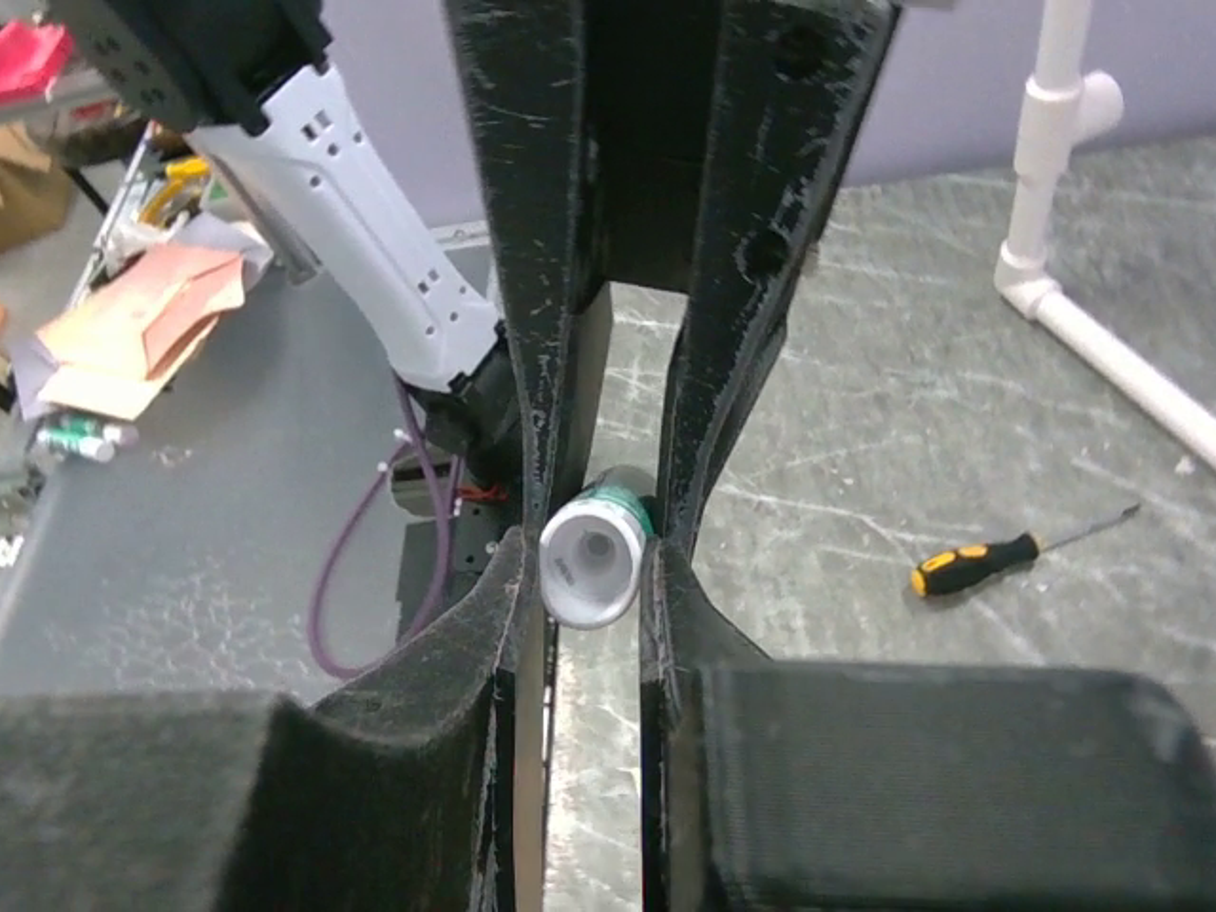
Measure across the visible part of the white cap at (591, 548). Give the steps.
Physical size ≈ 2.2 cm
Edges: (577, 628), (600, 501)
Size in the image = √((600 - 577)² + (628 - 501)²) = 129 px
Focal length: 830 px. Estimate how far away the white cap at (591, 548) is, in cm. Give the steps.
Depth = focal length × physical size / size in the image = 830 × 2.2 / 129 = 14.2 cm
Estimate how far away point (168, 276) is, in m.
0.815
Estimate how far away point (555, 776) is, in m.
0.528
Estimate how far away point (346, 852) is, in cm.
4.6
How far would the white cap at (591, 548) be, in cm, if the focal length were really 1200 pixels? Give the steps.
Depth = focal length × physical size / size in the image = 1200 × 2.2 / 129 = 20.5 cm
